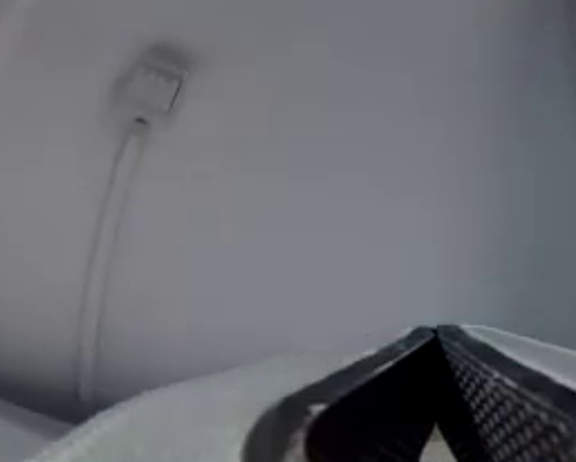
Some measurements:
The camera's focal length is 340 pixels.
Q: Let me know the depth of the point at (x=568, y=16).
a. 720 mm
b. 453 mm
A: a.
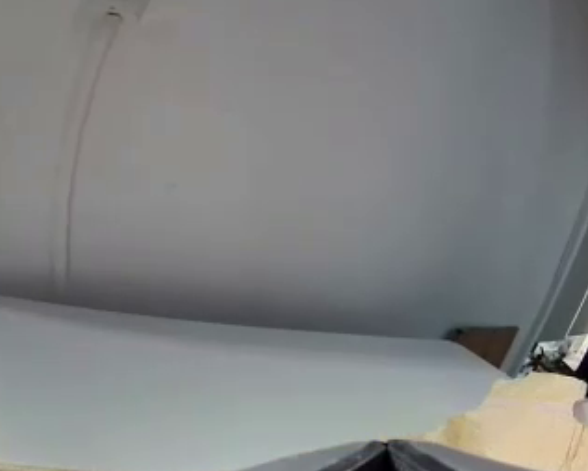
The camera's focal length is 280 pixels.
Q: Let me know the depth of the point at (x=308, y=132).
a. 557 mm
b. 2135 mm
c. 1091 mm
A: a.
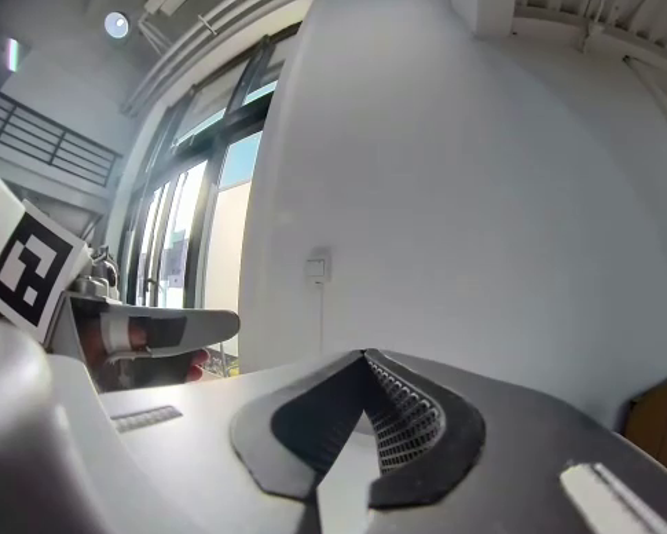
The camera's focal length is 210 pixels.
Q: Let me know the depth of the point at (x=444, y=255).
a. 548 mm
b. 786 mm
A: a.
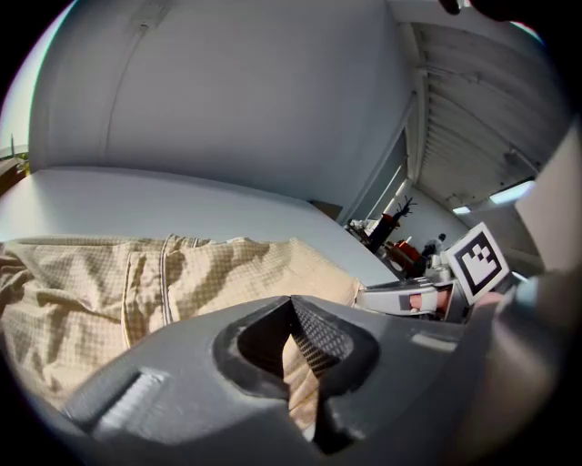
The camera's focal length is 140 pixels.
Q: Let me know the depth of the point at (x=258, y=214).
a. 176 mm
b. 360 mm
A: b.
